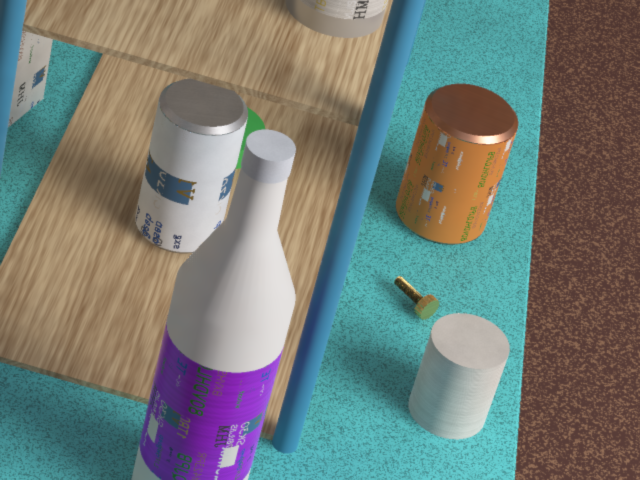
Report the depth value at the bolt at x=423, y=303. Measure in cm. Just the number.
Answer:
171
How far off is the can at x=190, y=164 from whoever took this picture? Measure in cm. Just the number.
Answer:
166
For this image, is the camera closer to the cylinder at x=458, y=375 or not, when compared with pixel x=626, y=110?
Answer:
yes
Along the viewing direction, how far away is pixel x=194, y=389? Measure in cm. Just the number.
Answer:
143
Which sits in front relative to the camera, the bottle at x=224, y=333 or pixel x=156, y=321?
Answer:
bottle at x=224, y=333
